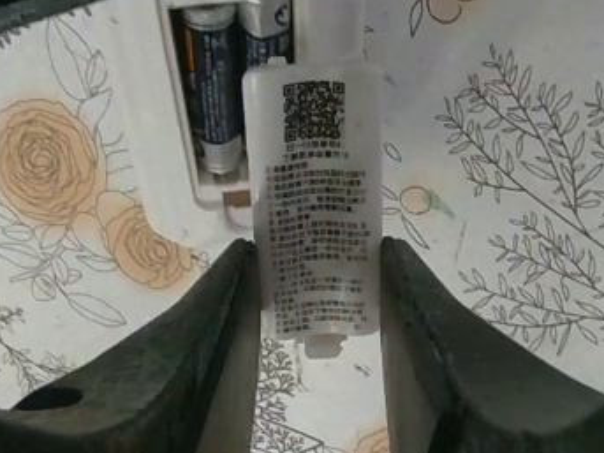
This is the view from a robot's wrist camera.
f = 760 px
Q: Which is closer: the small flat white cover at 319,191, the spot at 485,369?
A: The spot at 485,369.
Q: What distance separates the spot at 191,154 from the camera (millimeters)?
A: 143mm.
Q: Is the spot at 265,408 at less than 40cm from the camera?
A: Yes.
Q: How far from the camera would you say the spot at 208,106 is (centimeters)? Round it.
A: 14cm.
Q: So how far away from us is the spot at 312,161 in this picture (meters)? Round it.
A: 0.14m.
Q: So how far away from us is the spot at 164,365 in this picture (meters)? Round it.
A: 0.09m.
